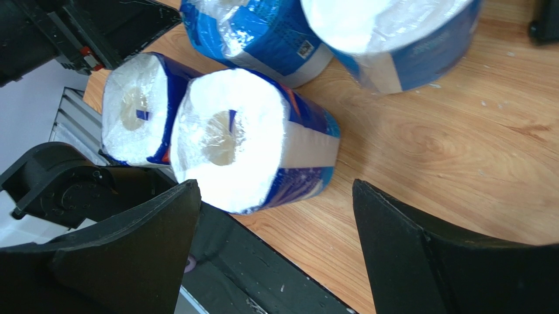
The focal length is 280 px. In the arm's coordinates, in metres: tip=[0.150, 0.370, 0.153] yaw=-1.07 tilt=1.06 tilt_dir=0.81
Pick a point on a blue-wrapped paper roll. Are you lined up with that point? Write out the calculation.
Blue-wrapped paper roll: at (146, 84)
Going straight down, the gripper lands at: (346, 185)
Gap right in the picture ≈ -0.140 m
Gap up in the picture ≈ 0.089 m
Picture right, in the arm's axes = (cos(yaw), sin(yaw)) = (cos(-1.07), sin(-1.07)) = (0.480, -0.877)
Picture up, in the arm's axes = (-sin(yaw), cos(yaw)) = (0.877, 0.480)
Move = gap right × picture right + gap up × picture up = -0.140 × (0.480, -0.877) + 0.089 × (0.877, 0.480) = (0.011, 0.166) m
Goal = tip + move = (0.150, 0.370) + (0.011, 0.166) = (0.161, 0.536) m
Distance to move = √(0.011² + 0.166²) = 0.166 m
Lined up (within 0.02 m)? 0.166 ≥ 0.02, so no
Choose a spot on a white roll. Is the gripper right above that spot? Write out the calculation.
White roll: at (398, 40)
Going straight down, the gripper lands at: (346, 185)
Gap right in the picture ≈ 0.062 m
Gap up in the picture ≈ 0.079 m
Picture right, in the arm's axes = (cos(yaw), sin(yaw)) = (cos(-1.07), sin(-1.07)) = (0.480, -0.877)
Picture up, in the arm's axes = (-sin(yaw), cos(yaw)) = (0.877, 0.480)
Move = gap right × picture right + gap up × picture up = 0.062 × (0.480, -0.877) + 0.079 × (0.877, 0.480) = (0.099, -0.016) m
Goal = tip + move = (0.150, 0.370) + (0.099, -0.016) = (0.249, 0.354) m
Distance to move = √(0.099² + (-0.016)²) = 0.100 m
Lined up (within 0.02 m)? 0.100 ≥ 0.02, so no
